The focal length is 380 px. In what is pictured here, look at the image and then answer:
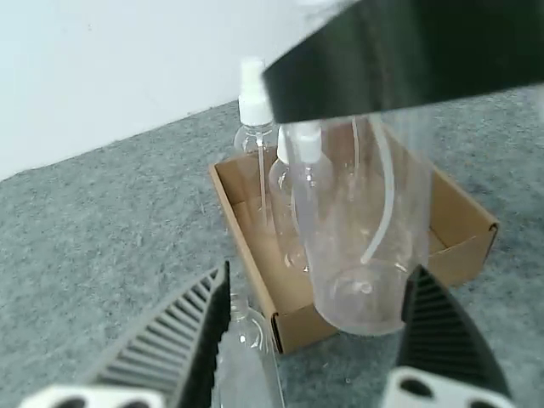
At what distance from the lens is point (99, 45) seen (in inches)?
17.16

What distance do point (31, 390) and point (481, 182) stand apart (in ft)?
1.324

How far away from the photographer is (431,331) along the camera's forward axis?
0.091m

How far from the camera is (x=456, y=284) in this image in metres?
0.279

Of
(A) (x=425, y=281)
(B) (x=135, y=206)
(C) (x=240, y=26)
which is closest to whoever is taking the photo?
(A) (x=425, y=281)

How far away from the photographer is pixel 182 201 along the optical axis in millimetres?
395

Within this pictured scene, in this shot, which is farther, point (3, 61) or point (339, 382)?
point (3, 61)

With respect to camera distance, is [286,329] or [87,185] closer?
[286,329]

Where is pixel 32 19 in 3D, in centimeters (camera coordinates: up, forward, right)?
(19.3, 39.6, -24.7)

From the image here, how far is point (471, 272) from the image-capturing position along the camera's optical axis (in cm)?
27.7

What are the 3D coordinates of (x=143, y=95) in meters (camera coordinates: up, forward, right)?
(0.140, 0.489, -0.163)

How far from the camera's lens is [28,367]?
28.3cm

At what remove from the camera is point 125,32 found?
1.442 ft

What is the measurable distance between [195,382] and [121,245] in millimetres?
306

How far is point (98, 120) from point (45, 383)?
0.320m

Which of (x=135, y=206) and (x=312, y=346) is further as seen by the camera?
(x=135, y=206)

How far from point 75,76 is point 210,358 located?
0.448 metres

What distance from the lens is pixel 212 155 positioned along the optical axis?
0.446 metres

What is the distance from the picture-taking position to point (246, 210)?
0.362m

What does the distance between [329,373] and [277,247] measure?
11.3cm

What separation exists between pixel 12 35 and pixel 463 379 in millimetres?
492

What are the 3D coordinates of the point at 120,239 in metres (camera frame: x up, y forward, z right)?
(-0.032, 0.368, -0.144)

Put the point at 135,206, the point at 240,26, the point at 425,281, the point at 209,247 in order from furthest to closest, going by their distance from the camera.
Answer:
the point at 240,26 > the point at 135,206 > the point at 209,247 > the point at 425,281
